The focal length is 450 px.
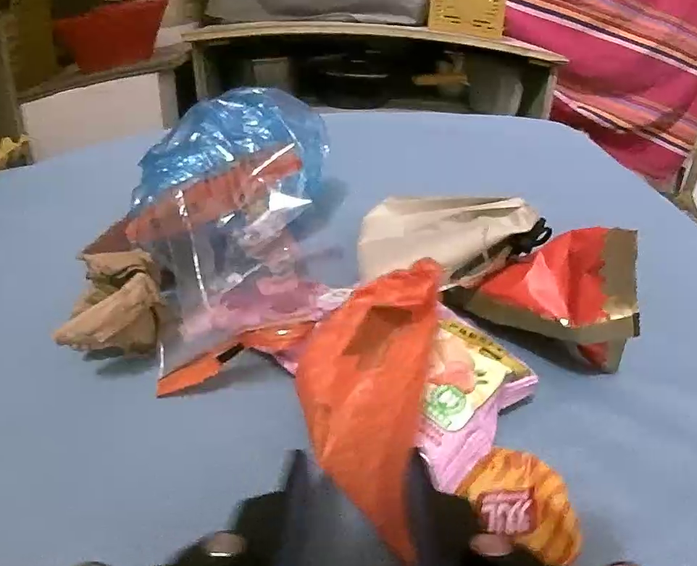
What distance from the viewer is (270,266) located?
0.189 meters

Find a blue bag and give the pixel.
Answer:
(238, 152)

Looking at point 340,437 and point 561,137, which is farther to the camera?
point 561,137

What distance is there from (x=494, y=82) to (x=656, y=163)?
0.980m

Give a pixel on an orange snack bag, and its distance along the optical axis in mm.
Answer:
(528,507), 115 mm

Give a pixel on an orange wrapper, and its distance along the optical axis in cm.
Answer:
(369,391), 12.9 cm

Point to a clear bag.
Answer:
(231, 275)

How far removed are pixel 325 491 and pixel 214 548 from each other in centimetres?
6.7

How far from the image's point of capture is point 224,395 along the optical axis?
0.531ft

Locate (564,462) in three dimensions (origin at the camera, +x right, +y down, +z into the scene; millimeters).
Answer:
(80, 64, 141)

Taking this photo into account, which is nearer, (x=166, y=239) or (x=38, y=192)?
(x=166, y=239)

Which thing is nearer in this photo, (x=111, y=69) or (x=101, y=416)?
(x=101, y=416)

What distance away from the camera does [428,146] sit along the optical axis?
0.360 metres

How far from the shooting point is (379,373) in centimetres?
13.1

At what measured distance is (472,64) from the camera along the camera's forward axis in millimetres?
931

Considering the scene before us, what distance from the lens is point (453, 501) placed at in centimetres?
9.1

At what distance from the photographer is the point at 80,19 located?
0.617 metres

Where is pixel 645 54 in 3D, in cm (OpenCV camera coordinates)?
(97.7, -81.3, 111.1)

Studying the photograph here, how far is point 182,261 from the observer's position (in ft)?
0.602

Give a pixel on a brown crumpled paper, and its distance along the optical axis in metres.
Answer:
(115,311), 0.152 metres

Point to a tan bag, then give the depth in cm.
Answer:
(441, 231), 20.1 cm

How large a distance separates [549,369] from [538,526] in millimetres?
81

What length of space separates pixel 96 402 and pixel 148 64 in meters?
0.758
